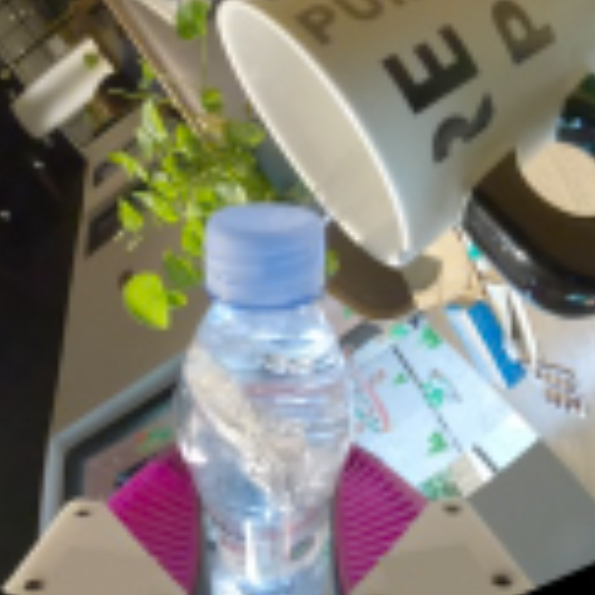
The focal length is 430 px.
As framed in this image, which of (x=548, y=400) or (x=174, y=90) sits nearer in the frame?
(x=548, y=400)

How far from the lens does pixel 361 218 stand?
141mm

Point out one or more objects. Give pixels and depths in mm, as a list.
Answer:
- leafy green plant (199, 194): 374 mm

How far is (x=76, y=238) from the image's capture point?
4004 mm

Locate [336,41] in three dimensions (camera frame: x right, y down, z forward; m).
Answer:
(0.008, -0.048, 0.070)

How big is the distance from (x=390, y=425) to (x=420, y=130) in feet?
4.44

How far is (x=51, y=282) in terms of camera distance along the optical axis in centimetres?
330.2

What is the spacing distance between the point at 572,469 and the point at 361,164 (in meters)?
0.48

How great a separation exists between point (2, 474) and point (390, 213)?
7.766 ft

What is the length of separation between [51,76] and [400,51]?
5.40 meters

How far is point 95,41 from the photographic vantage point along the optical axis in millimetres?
3555

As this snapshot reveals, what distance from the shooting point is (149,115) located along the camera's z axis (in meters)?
0.35

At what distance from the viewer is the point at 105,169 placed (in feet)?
17.46

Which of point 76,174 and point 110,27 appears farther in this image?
point 76,174

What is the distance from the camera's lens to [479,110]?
77 millimetres

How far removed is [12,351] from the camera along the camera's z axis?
7.949 feet

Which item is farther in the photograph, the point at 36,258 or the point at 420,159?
the point at 36,258

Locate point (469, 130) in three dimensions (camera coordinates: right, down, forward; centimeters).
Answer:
(3.6, -3.4, 7.8)
